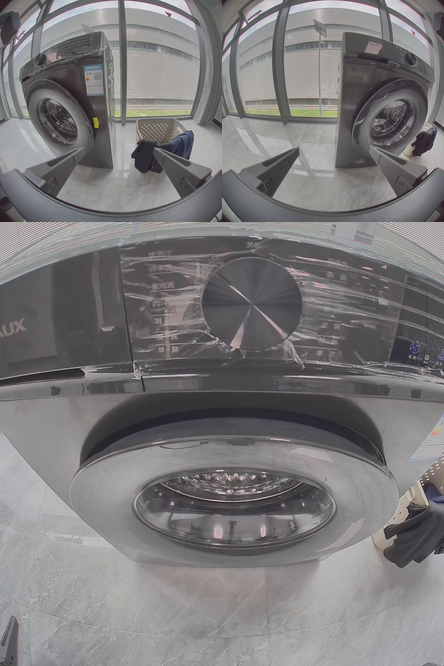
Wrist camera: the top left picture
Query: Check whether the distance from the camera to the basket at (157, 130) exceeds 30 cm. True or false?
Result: True
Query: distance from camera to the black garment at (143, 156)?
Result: Roughly 35.3 cm
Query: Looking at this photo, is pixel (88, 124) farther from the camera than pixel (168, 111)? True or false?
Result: False
